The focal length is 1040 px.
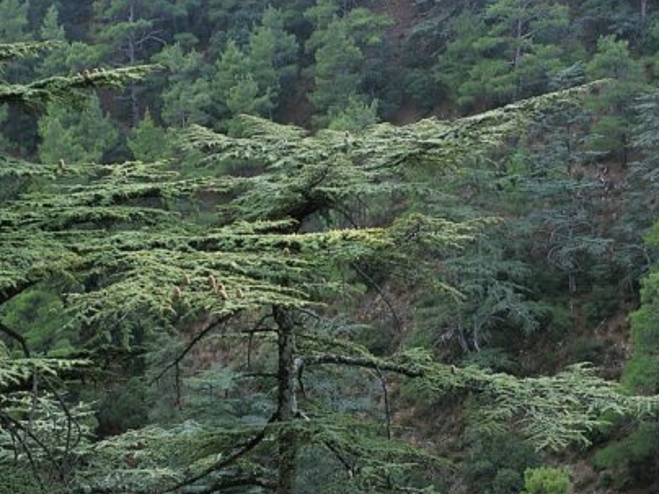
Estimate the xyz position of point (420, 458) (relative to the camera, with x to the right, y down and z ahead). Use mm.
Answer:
(636, 1492, 7276)

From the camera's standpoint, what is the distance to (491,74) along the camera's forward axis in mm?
34543

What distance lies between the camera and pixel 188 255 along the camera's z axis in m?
6.39

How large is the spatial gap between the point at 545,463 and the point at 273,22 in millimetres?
22574

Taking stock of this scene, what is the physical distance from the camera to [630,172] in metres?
30.5

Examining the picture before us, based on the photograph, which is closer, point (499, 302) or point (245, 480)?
point (245, 480)

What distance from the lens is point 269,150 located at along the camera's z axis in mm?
7955

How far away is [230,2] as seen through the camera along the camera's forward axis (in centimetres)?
4662

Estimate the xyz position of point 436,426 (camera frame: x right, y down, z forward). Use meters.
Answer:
(3.17, 5.34, 30.86)

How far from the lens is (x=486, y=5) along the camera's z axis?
40.1 metres

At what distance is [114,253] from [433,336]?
80.7ft

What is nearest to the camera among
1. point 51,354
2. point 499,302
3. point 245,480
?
point 51,354

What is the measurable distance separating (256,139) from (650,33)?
30.0m

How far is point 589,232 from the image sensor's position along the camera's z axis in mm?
31929

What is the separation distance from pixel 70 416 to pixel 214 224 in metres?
2.02

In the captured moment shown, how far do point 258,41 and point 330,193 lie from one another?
33.4 meters

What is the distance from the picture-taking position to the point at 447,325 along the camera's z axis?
3079cm

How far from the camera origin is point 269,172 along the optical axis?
8.13 meters

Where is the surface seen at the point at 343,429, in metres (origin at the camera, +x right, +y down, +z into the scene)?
(0.09, 1.23, 6.93)

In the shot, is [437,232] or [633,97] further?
[633,97]

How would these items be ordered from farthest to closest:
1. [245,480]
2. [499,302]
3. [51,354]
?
[499,302] > [245,480] > [51,354]

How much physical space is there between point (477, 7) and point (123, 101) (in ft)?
54.0

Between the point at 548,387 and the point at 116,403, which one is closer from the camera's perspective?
the point at 548,387
